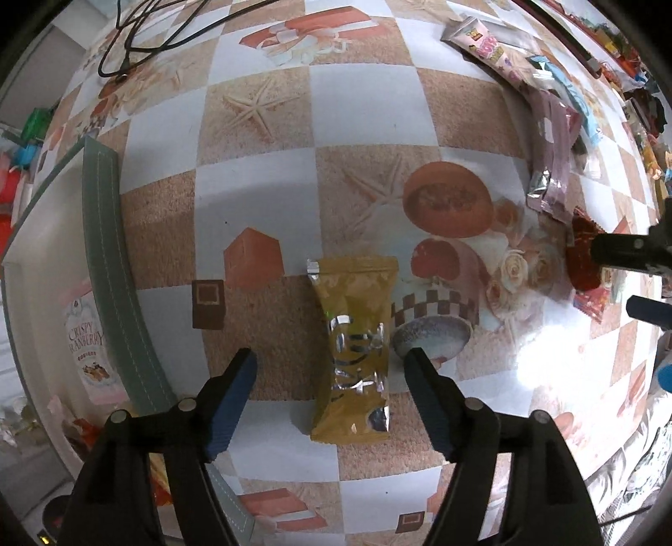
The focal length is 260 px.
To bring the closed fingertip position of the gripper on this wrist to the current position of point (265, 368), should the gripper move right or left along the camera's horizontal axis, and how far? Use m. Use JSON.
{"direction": "left", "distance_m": 0.037}

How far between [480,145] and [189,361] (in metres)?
0.226

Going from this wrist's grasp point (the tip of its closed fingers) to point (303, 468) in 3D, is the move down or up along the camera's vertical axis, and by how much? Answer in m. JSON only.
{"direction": "down", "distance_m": 0.086}

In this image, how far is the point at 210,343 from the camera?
13.5 cm

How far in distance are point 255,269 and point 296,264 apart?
23 mm

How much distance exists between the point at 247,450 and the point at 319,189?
0.167m

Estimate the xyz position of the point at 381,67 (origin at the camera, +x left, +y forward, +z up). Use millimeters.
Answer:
(-34, 127, 146)

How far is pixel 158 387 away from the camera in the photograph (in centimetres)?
12.2

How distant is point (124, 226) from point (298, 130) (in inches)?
5.29

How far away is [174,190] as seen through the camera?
5.23 inches

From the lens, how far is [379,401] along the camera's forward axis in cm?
11.4

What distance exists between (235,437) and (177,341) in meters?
0.071

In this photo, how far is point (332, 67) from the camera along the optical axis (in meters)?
0.128

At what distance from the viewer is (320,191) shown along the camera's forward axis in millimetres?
132

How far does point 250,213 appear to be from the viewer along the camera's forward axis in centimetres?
13.3

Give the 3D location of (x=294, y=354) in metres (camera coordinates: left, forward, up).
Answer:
(0.020, 0.135, -0.038)

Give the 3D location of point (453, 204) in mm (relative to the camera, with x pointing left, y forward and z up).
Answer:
(-69, 130, 45)

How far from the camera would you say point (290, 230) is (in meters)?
0.133

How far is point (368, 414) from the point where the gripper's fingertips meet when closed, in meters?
0.038

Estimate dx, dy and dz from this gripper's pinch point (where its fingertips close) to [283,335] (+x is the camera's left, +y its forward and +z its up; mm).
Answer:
(26, 4, 7)

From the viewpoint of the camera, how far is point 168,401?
0.124 meters

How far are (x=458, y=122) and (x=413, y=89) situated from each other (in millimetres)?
36
